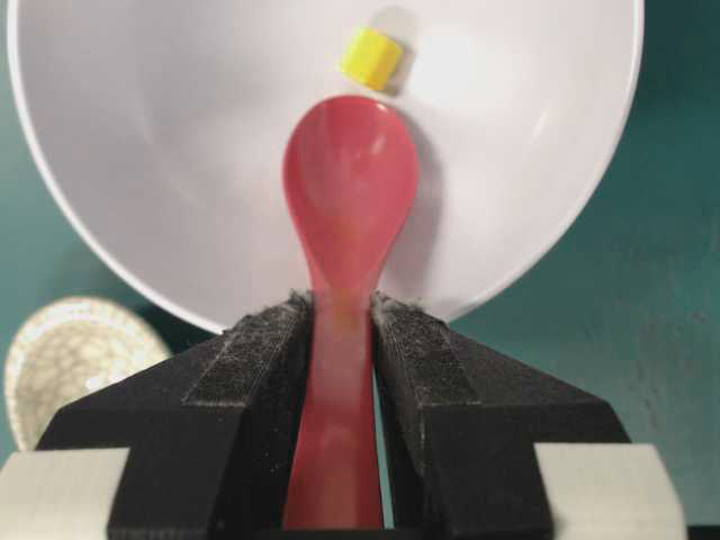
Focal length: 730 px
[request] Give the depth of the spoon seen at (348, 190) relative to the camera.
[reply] 19.1 cm
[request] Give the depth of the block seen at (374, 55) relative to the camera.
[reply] 19.9 cm
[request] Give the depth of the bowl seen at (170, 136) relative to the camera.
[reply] 20.7 cm
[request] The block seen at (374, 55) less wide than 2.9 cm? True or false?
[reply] true
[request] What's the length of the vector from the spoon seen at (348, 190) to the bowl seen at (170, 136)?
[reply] 5.5 cm
